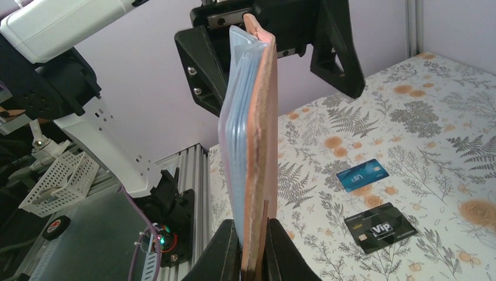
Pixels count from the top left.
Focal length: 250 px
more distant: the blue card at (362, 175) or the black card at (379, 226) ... blue card
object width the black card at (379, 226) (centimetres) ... 8.8
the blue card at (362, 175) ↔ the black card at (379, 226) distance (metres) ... 0.114
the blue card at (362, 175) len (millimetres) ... 85
